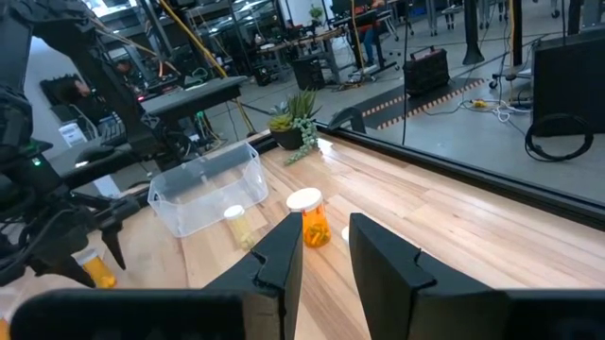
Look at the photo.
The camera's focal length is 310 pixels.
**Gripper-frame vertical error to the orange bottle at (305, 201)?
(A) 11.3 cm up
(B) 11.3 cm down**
(B) 11.3 cm down

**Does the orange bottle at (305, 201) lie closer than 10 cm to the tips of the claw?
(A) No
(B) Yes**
(A) No

